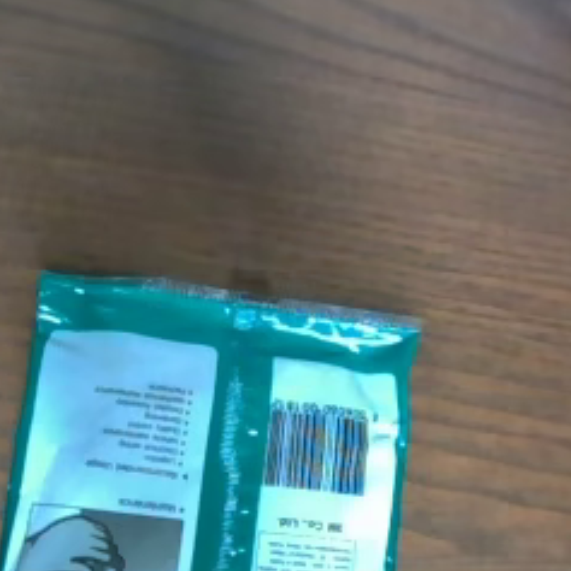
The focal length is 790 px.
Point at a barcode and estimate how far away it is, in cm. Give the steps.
Location: (316, 432)
Endpoints: (269, 442), (365, 452)
Size in pixels = sqrt((365 - 269)^2 + (452 - 442)^2) = 97 px
Physical size ≈ 3.4 cm
Depth = focal length * physical size / size in pixels = 790 * 3.4 / 97 = 27.7 cm
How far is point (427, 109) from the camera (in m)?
0.333
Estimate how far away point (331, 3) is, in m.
0.335
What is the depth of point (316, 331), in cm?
28.9
